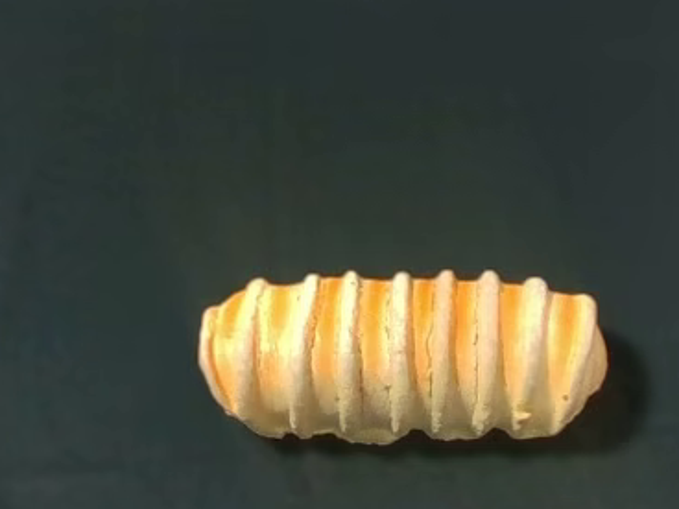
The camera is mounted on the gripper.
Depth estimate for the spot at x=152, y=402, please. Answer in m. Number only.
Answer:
0.440
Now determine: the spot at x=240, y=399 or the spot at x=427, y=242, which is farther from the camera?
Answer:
spot at x=427, y=242
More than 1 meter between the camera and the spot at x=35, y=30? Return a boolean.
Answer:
False
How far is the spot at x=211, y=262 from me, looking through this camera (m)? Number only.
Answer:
0.488
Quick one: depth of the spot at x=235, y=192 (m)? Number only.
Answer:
0.516
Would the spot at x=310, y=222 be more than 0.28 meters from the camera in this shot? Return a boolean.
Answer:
True
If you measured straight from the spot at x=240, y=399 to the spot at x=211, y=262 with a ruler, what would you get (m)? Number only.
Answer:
0.112
